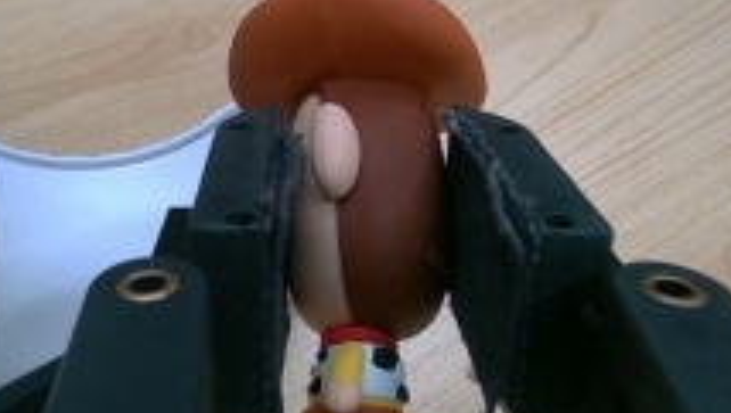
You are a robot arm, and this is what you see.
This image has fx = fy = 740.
**Question:** Tell me the distance from the viewpoint to the cowboy figure keychain at (x=356, y=216).
**Answer:** ~9.2 centimeters.

**Question:** For the surface at (x=404, y=240) and the surface at (x=8, y=11), which is farther from the camera?
**Answer:** The surface at (x=8, y=11).

**Question:** Determine whether the surface at (x=708, y=322) is located at a distance greater than 20 centimeters from the camera. Reply YES or NO.
**Answer:** NO.

